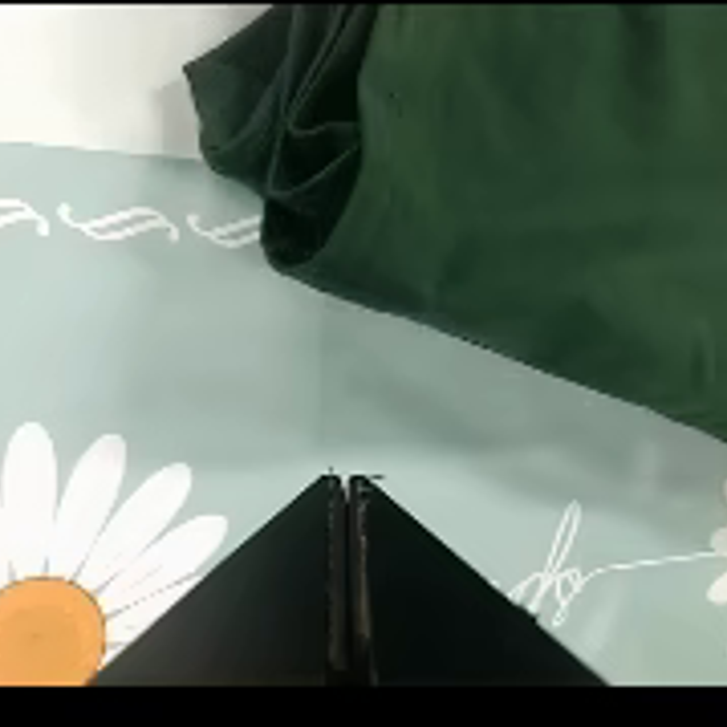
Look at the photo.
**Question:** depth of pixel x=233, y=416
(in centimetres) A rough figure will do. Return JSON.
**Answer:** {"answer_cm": 28}

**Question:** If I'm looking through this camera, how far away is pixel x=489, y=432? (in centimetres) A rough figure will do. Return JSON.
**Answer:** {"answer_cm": 32}

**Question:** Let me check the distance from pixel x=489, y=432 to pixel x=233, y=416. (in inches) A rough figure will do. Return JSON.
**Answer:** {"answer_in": 4}

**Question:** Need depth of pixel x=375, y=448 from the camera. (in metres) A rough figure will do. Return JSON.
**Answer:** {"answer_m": 0.30}

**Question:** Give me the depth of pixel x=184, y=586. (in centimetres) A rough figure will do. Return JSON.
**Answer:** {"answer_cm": 28}

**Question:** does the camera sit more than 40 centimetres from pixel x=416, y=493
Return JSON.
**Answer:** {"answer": false}

